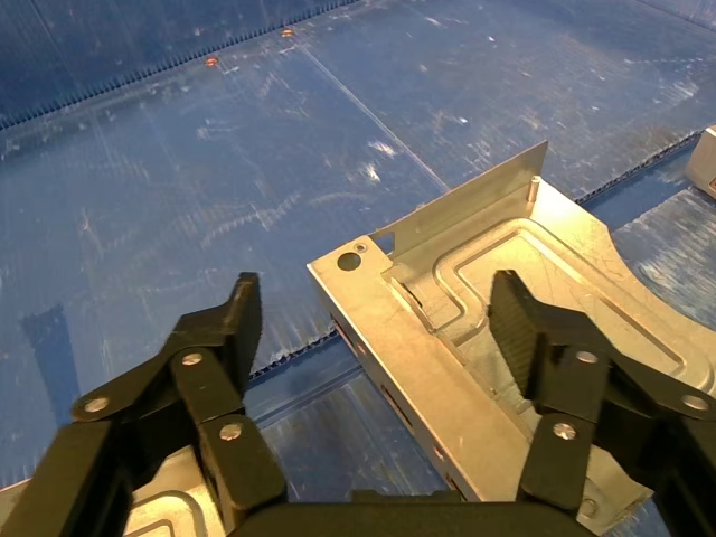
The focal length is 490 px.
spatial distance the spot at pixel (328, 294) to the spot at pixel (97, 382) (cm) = 9.1
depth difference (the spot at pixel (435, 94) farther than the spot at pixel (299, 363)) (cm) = 8.8
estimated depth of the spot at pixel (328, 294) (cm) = 15.5
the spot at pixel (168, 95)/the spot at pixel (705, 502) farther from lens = spot at pixel (168, 95)
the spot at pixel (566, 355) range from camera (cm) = 11.5
